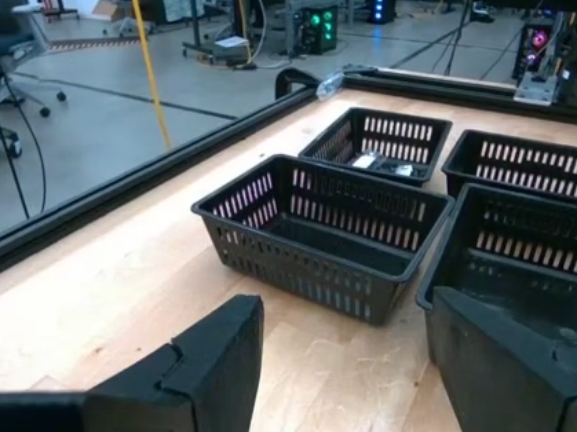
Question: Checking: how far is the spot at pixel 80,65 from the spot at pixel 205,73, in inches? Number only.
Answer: 50.5

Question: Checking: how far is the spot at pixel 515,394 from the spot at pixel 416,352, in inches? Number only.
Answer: 8.2

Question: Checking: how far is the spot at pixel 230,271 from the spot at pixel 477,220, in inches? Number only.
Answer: 7.6

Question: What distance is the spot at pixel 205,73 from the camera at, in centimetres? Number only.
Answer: 412.8

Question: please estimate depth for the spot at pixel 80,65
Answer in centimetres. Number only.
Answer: 437.4

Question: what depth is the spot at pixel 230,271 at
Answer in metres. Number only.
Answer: 0.337

